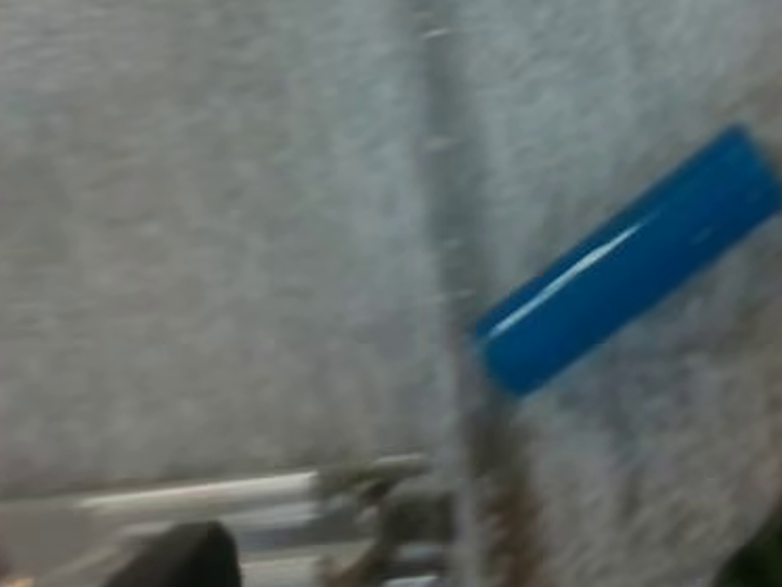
Estimate how far from the lens the blue cylinder at pixel (671, 233) is. (Unit: millimeters) Reply in plain English. From the lens, the blue cylinder at pixel (671, 233) is about 235 millimeters away.
Does the blue cylinder at pixel (671, 233) fit in 30 millimeters of space side to side? yes
Along its longest axis, how long is the blue cylinder at pixel (671, 233)? (Unit: millimeters) Reply in plain English. The estimate for the length of the blue cylinder at pixel (671, 233) is 66 millimeters.
